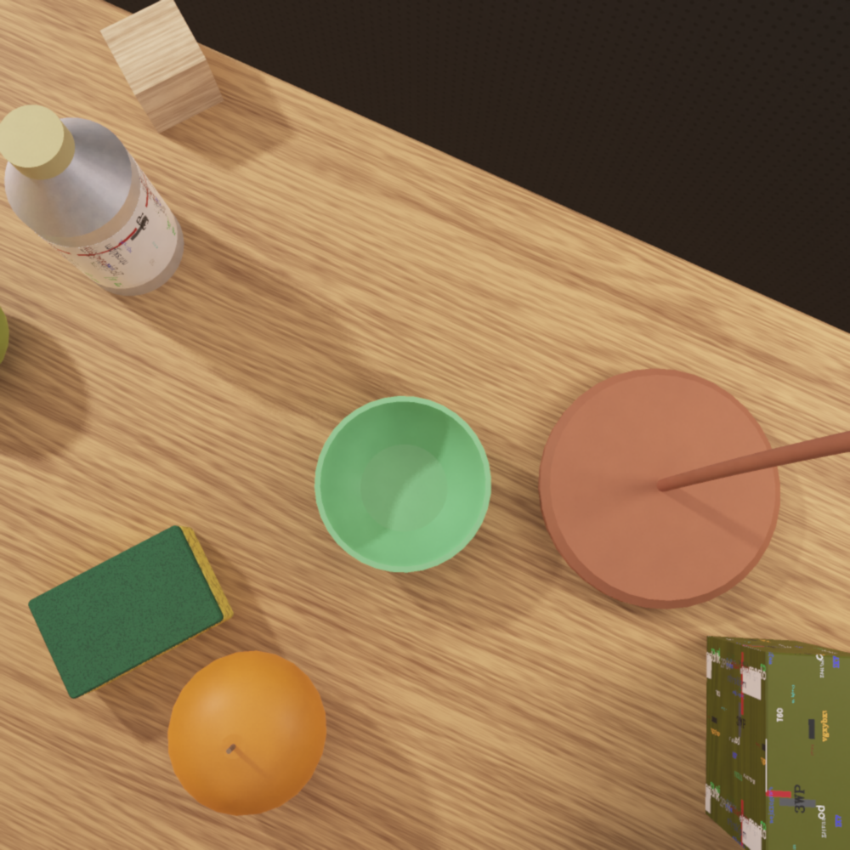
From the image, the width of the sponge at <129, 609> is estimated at 59 mm.
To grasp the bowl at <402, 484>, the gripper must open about 96 mm.
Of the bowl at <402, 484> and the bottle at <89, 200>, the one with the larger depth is the bowl.
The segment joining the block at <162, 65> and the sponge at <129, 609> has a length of 307 mm.
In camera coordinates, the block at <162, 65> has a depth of 500 mm.
